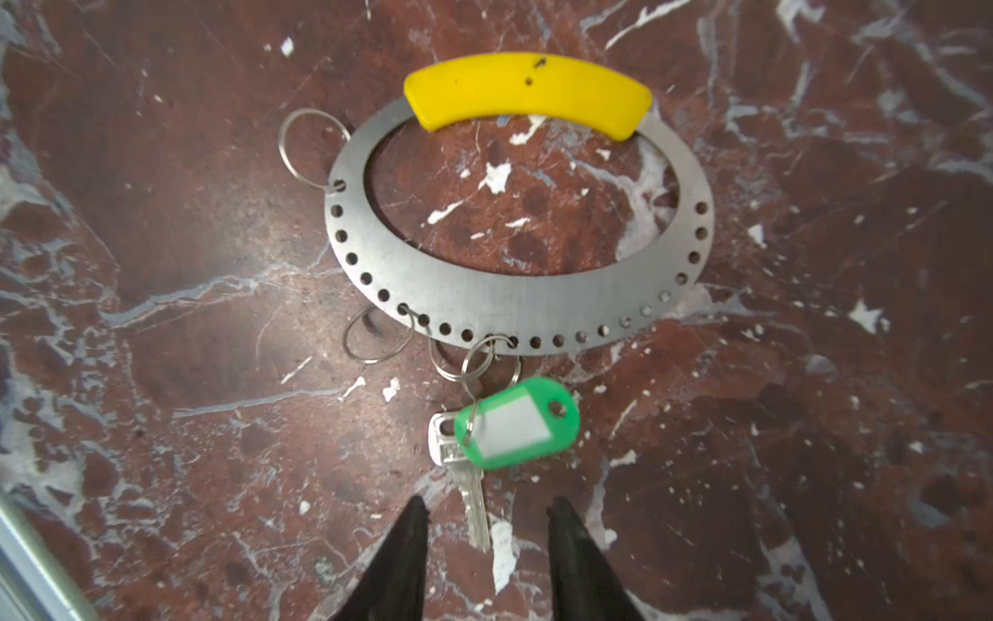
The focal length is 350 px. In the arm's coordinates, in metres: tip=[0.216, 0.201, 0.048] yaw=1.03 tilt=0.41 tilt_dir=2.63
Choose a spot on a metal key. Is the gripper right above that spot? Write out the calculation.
Metal key: pixel (442, 445)
Spot straight below the gripper: (480, 463)
Gap right in the image ~ -0.014 m
Gap up in the image ~ 0.002 m
Image right, in the arm's axes = (cos(yaw), sin(yaw)) = (cos(1.03), sin(1.03)) = (0.515, 0.857)
Image up, in the arm's axes = (-sin(yaw), cos(yaw)) = (-0.857, 0.515)
Move = gap right * image right + gap up * image up = -0.014 * (0.515, 0.857) + 0.002 * (-0.857, 0.515) = (-0.009, -0.011) m
Goal = tip + move = (0.216, 0.201) + (-0.009, -0.011) = (0.207, 0.190) m
Length of the move = sqrt((-0.009)**2 + (-0.011)**2) = 0.014 m
Lined up (within 0.02 m)? 0.014 < 0.02, so yes
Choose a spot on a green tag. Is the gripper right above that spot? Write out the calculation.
Green tag: pixel (525, 425)
Spot straight below the gripper: (480, 463)
Gap right in the image ~ 0.015 m
Gap up in the image ~ 0.014 m
Image right, in the arm's axes = (cos(yaw), sin(yaw)) = (cos(1.03), sin(1.03)) = (0.515, 0.857)
Image up, in the arm's axes = (-sin(yaw), cos(yaw)) = (-0.857, 0.515)
Move = gap right * image right + gap up * image up = 0.015 * (0.515, 0.857) + 0.014 * (-0.857, 0.515) = (-0.004, 0.020) m
Goal = tip + move = (0.216, 0.201) + (-0.004, 0.020) = (0.212, 0.221) m
Length of the move = sqrt((-0.004)**2 + 0.020**2) = 0.02040 m
Lined up (within 0.02 m)? 0.02040 >= 0.02, so no
